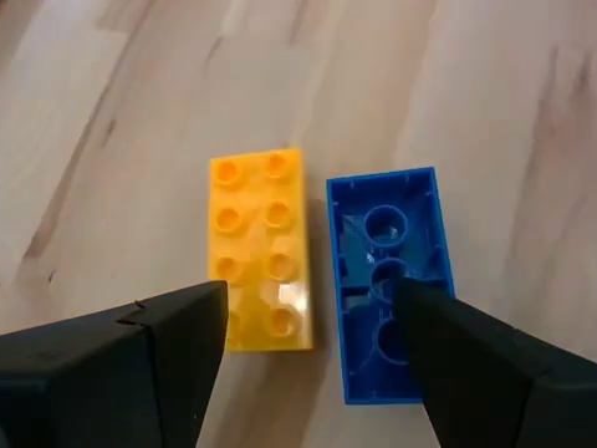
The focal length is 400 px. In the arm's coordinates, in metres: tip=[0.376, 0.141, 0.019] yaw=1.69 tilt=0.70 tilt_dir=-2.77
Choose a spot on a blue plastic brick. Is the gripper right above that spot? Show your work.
Blue plastic brick: pixel (384, 285)
Going straight down, the gripper lands at: (314, 302)
Error right in the picture ≈ 0.020 m
Error up in the picture ≈ 0.005 m
Picture right, in the arm's axes = (cos(yaw), sin(yaw)) = (cos(1.69), sin(1.69)) = (-0.119, 0.993)
Picture up, in the arm's axes = (-sin(yaw), cos(yaw)) = (-0.993, -0.119)
Move = error right × picture right + error up × picture up = 0.020 × (-0.119, 0.993) + 0.005 × (-0.993, -0.119) = (-0.007, 0.019) m
Target = tip + move = (0.376, 0.141) + (-0.007, 0.019) = (0.369, 0.160) m
Length of the move = √((-0.007)² + 0.019²) = 0.02025 m
Lined up (within 0.02 m)? 0.02025 ≥ 0.02, so no
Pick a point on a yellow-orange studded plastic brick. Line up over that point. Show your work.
Yellow-orange studded plastic brick: pixel (260, 249)
Going straight down, the gripper lands at: (314, 302)
Error right in the picture ≈ -0.016 m
Error up in the picture ≈ 0.016 m
Picture right, in the arm's axes = (cos(yaw), sin(yaw)) = (cos(1.69), sin(1.69)) = (-0.119, 0.993)
Picture up, in the arm's axes = (-sin(yaw), cos(yaw)) = (-0.993, -0.119)
Move = error right × picture right + error up × picture up = -0.016 × (-0.119, 0.993) + 0.016 × (-0.993, -0.119) = (-0.014, -0.018) m
Target = tip + move = (0.376, 0.141) + (-0.014, -0.018) = (0.362, 0.123) m
Length of the move = √((-0.014)² + (-0.018)²) = 0.023 m
Lined up already (within 0.02 m)? 0.023 ≥ 0.02, so no
